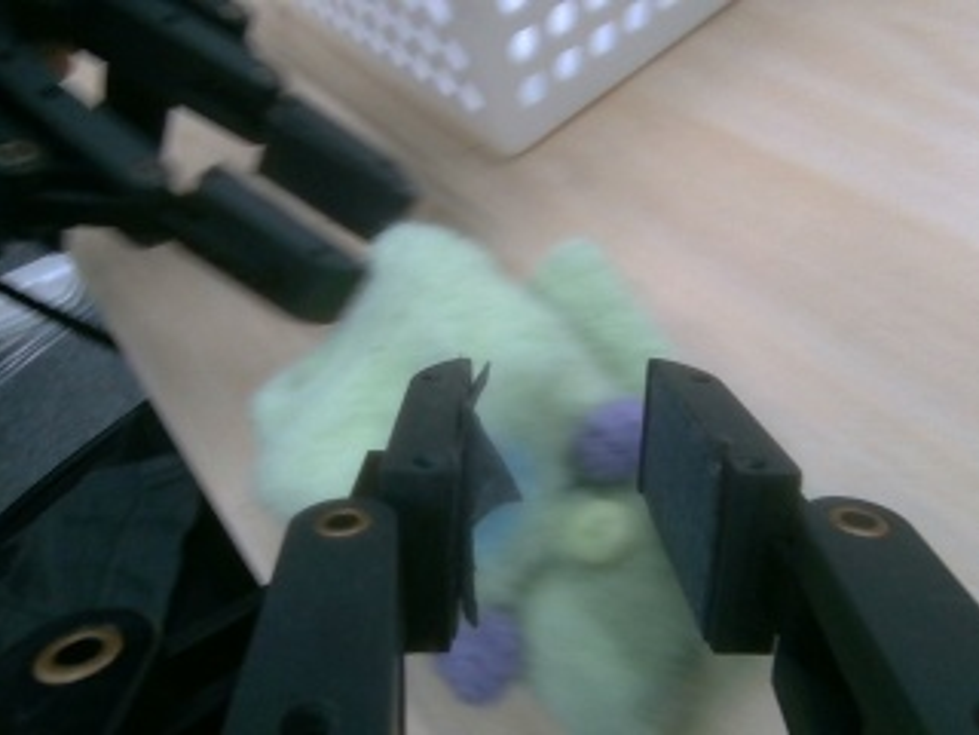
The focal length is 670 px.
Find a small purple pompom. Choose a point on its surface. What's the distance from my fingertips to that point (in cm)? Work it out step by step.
Where the fingertips would meet: at (550, 406), depth ≈ 11.2 cm
Small purple pompom: at (478, 666), depth ≈ 12.3 cm
Forward = object depth - fingertip depth = 12.3 - 11.2 = 1.1 cm
Right of the fingertips ≈ -1.2 cm
Down from the fingertips ≈ 4.9 cm
Distance = sqrt(forward^2 + right^2 + down^2) = sqrt(1.1^2 + (-1.2)^2 + 4.9^2) = 5.2 cm
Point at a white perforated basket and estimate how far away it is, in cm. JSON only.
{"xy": [506, 62], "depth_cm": 19.6}
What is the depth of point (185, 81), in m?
0.17
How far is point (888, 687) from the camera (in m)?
0.05
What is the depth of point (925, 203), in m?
0.18
